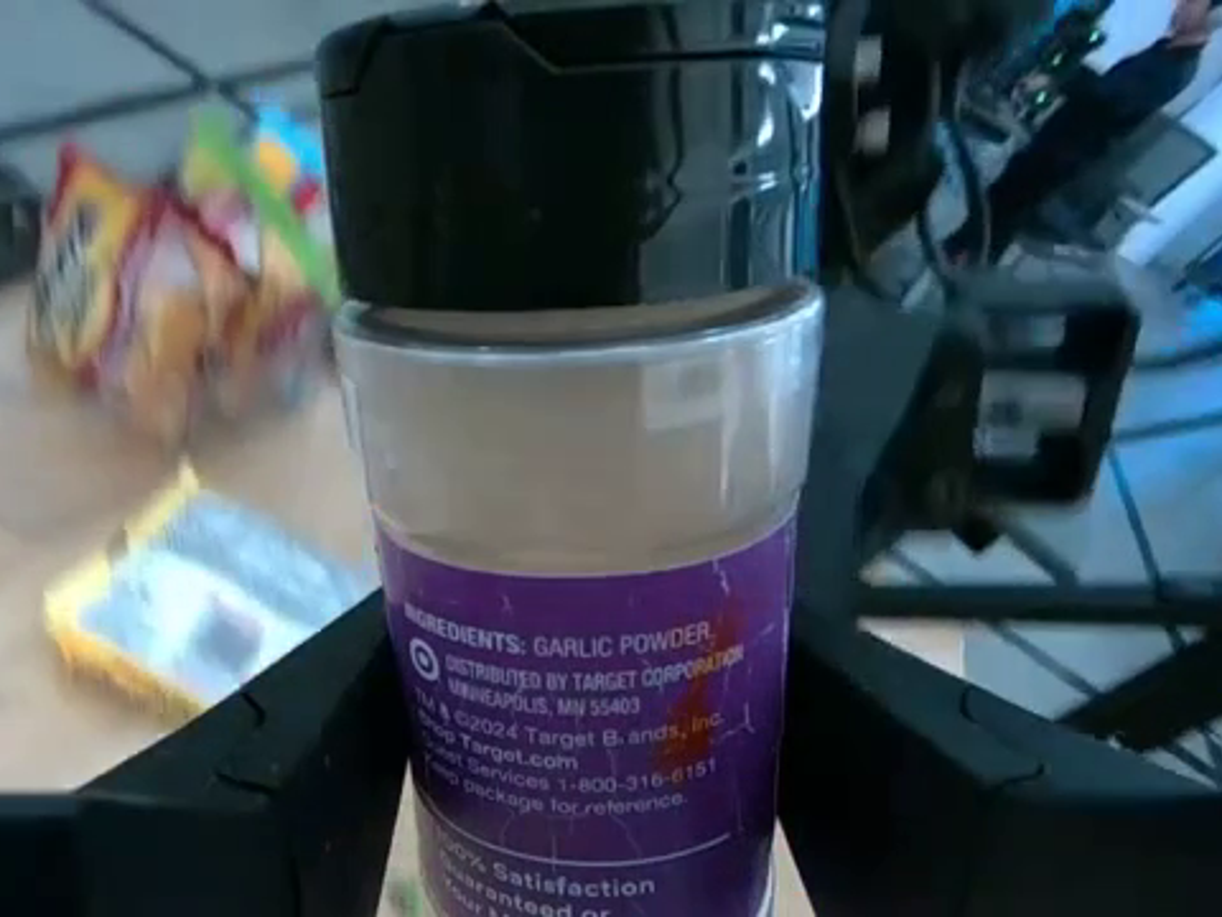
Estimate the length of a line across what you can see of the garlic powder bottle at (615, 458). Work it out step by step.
Actual size ≈ 3.9 cm
Opposite edges: (362, 458), (805, 458)
Apparent size = 805 - 362 = 443 px
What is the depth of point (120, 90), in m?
2.327
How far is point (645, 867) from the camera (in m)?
0.077
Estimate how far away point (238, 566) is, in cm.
40.0
